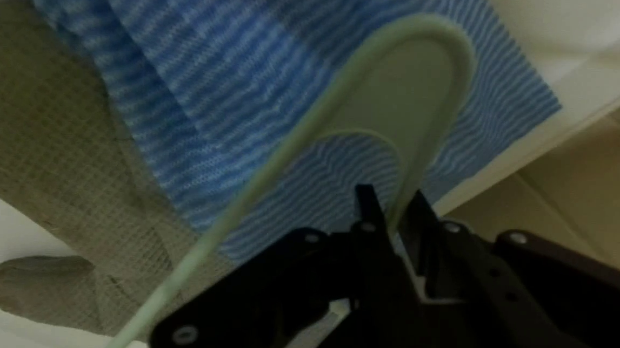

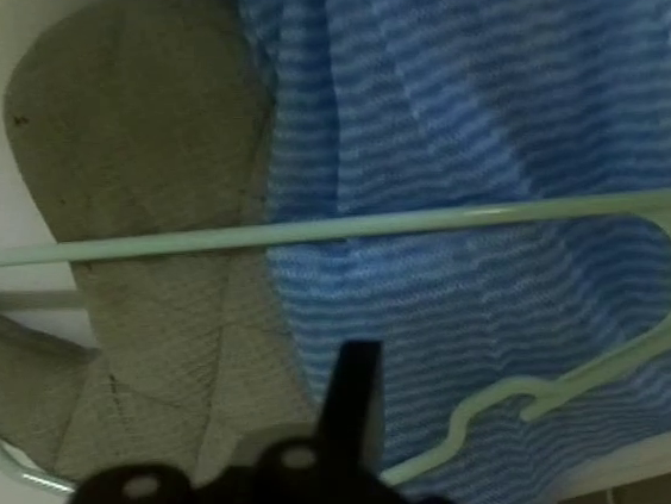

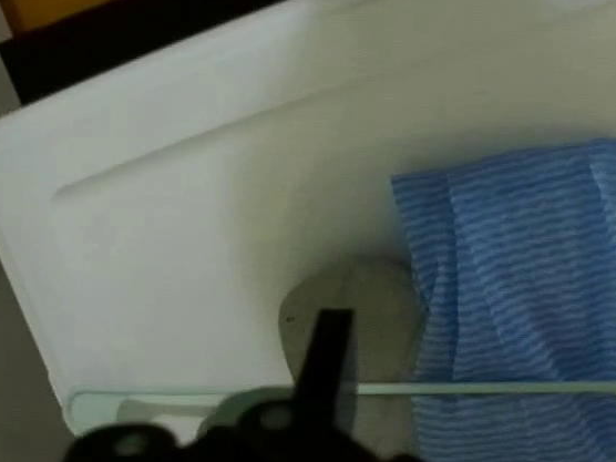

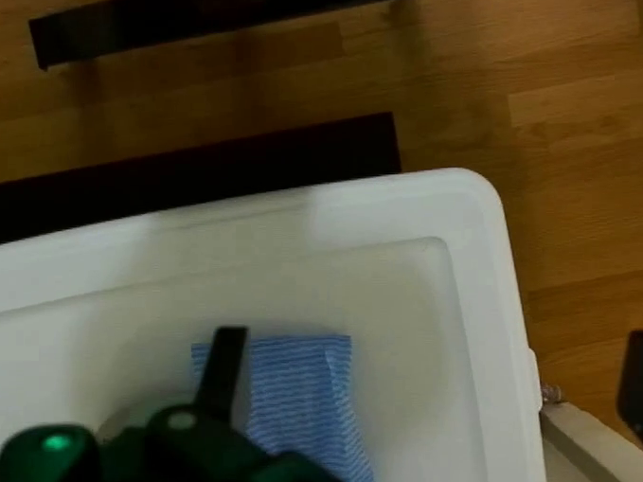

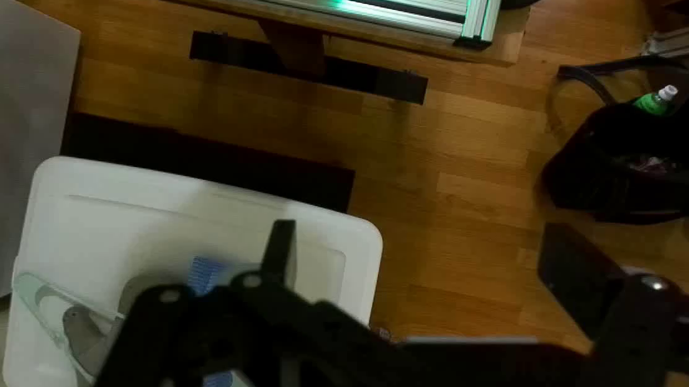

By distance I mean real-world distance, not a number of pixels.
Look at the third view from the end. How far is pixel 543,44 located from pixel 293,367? Approx. 24.8cm.
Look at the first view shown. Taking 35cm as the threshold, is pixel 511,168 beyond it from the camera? No.
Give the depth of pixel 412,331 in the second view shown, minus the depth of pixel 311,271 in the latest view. -45.0cm.
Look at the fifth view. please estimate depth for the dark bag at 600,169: Approx. 111.0cm.
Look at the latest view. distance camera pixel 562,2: Approx. 131.8cm.
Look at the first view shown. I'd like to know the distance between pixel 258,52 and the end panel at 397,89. Approx. 5.4cm.
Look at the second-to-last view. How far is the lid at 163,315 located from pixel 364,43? Approx. 75.1cm.
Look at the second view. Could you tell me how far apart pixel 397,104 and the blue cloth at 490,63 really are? Approx. 3.4cm.
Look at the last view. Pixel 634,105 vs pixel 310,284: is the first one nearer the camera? No.
